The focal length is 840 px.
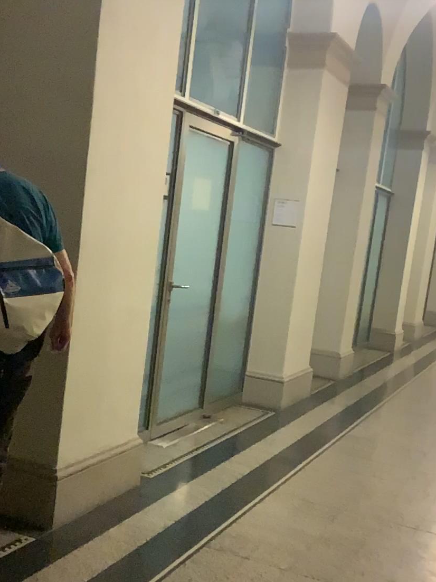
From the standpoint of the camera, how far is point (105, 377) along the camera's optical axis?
166 inches

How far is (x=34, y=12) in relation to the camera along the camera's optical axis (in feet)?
12.4

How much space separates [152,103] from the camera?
13.9 feet

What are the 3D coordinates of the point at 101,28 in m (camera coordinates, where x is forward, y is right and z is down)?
(3.80, -0.52, -1.17)

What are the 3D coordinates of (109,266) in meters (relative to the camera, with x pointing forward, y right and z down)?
(4.10, -0.53, -0.12)

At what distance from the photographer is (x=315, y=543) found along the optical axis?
3.99 m

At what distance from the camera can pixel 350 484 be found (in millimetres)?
4961

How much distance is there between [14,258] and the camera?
9.58 feet

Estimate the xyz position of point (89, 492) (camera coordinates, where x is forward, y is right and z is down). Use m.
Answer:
(4.31, -0.67, 1.05)

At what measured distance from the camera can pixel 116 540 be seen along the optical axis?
12.3ft

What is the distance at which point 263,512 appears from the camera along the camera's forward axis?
435 centimetres

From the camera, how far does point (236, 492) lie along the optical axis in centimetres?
462
